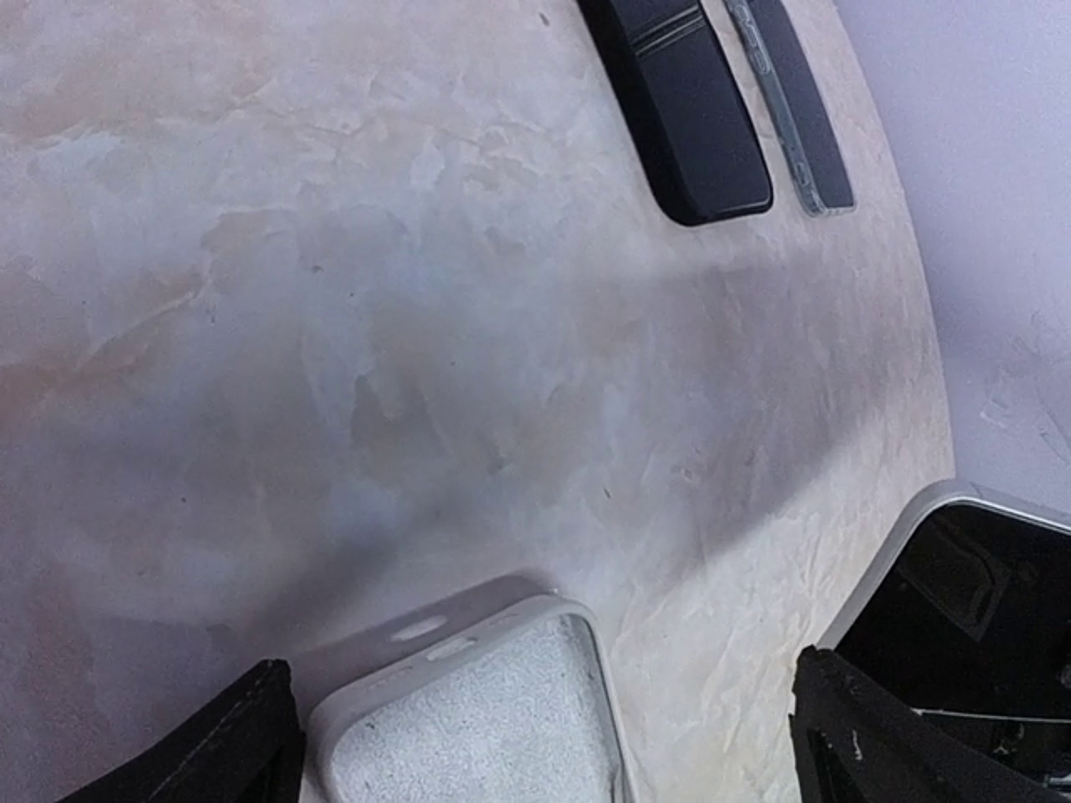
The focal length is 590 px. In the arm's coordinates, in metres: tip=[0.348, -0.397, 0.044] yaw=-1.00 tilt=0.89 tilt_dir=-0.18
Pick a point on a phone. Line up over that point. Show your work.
Phone: pixel (763, 24)
Going straight down, the gripper lands at: (441, 654)
Error right in the picture ≈ 0.180 m
Error up in the picture ≈ 0.275 m
Picture right, in the arm's axes = (cos(yaw), sin(yaw)) = (cos(-1.00), sin(-1.00)) = (0.540, -0.841)
Picture up, in the arm's axes = (-sin(yaw), cos(yaw)) = (0.841, 0.540)
Move = error right · picture right + error up · picture up = 0.180 · (0.540, -0.841) + 0.275 · (0.841, 0.540) = (0.328, -0.003) m
Target = tip + move = (0.348, -0.397) + (0.328, -0.003) = (0.676, -0.400) m
Distance to move = √(0.328² + (-0.003)²) = 0.328 m
Lined up to begin with (within 0.02 m)? 0.328 ≥ 0.02, so no
